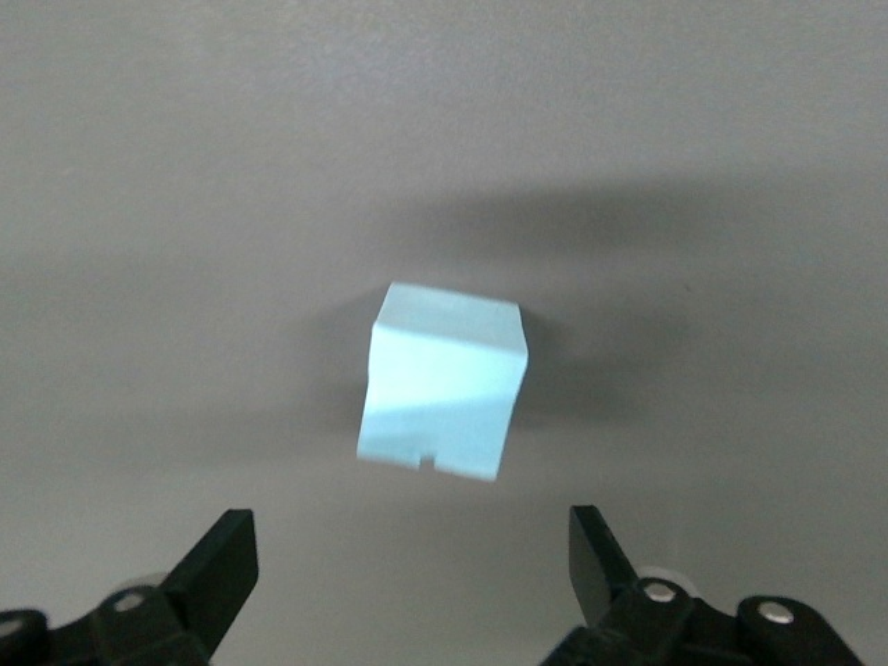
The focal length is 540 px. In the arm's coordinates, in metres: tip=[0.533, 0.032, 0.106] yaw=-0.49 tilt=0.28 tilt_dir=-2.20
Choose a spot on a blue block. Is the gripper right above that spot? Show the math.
Blue block: at (444, 382)
Going straight down, the gripper lands at: (427, 444)
Gap right in the image: about 0.008 m
Gap up in the image: about 0.027 m
Image right, in the arm's axes = (cos(yaw), sin(yaw)) = (cos(-0.49), sin(-0.49)) = (0.882, -0.471)
Image up, in the arm's axes = (-sin(yaw), cos(yaw)) = (0.471, 0.882)
Move = gap right * image right + gap up * image up = 0.008 * (0.882, -0.471) + 0.027 * (0.471, 0.882) = (0.020, 0.020) m
Target = tip + move = (0.533, 0.032) + (0.020, 0.020) = (0.553, 0.052) m
Length of the move = sqrt(0.020^2 + 0.020^2) = 0.028 m
Lined up (within 0.02 m)? 0.028 >= 0.02, so no
